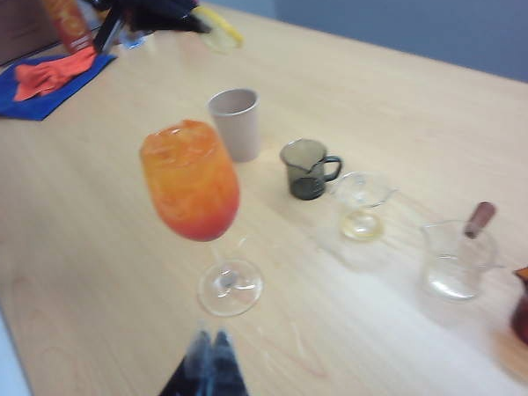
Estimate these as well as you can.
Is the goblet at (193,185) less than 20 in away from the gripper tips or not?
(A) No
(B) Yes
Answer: (B) Yes
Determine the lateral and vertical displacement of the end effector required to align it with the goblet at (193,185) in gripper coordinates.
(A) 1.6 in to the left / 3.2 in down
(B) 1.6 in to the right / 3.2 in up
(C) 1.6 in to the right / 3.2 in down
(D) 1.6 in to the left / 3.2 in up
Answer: (A) 1.6 in to the left / 3.2 in down
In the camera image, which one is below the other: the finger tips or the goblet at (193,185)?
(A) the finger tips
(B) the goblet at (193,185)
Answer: (A) the finger tips
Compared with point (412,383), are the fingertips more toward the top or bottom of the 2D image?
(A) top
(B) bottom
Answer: (A) top
